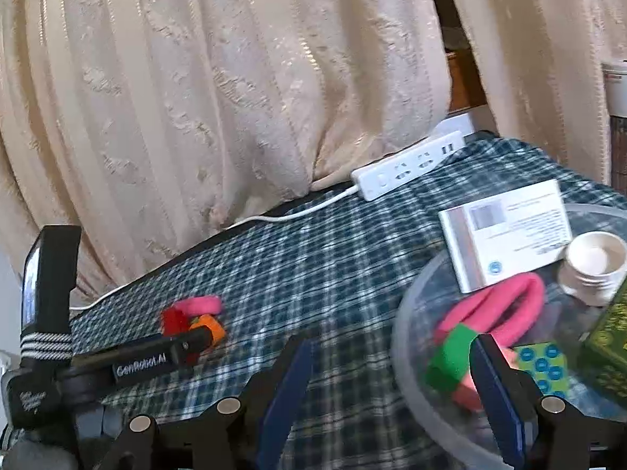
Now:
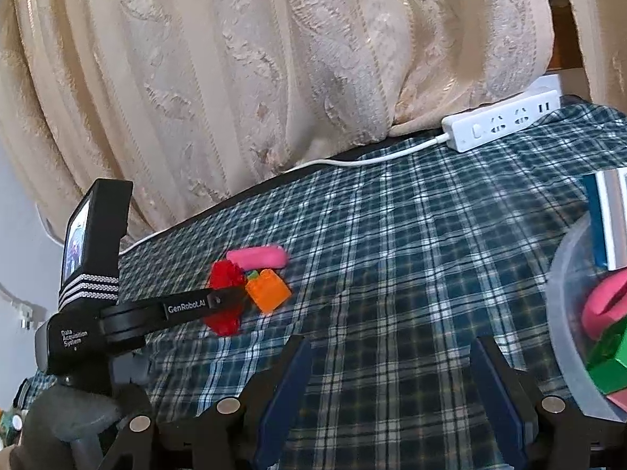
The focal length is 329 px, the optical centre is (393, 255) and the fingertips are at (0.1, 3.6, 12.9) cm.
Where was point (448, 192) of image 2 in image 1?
[351, 239]
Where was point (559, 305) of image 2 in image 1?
[403, 328]
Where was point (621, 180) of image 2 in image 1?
[466, 214]
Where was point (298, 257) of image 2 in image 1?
[231, 304]
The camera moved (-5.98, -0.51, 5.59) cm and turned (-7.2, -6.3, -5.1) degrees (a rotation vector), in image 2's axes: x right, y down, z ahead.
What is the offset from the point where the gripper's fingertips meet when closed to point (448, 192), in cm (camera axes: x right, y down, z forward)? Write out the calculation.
Match in image 1: (351, 239)
Lens distortion: small
Without the rotation = (351, 239) rotated by (7.2, 6.3, 5.1) degrees = (391, 195)
Disparity in x = 391 - 448 = -57 px
Pixels from centre = 391 - 393 = -2 px
Depth = (focal length * move right - pixels from centre * move ahead) / disparity = (329 * (-5.98) - (-2) * 5.59) / (-57) = (-1967.42 - (-11.18)) / (-57) = -1956.24 / (-57) = 34.3 cm
Right of the camera ~ 5.9 cm
Down from the camera ~ -6.7 cm
Offset = (right, down, depth) - fingertips = (5.9, -6.7, 34.3) - (0.1, 3.6, 12.9) = (5.8, -10.3, 21.4) cm
Would closing now pinch that exact spot? no
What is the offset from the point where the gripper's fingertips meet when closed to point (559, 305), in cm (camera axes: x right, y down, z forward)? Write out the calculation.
Match in image 1: (403, 328)
Lens distortion: too large to triangulate
Estimated depth ~ 15.5 cm
Right of the camera ~ 8.7 cm
Down from the camera ~ 2.6 cm
Offset = (right, down, depth) - fingertips = (8.7, 2.6, 15.5) - (0.1, 3.6, 12.9) = (8.6, -1.0, 2.6) cm
Would closing now pinch that exact spot? no
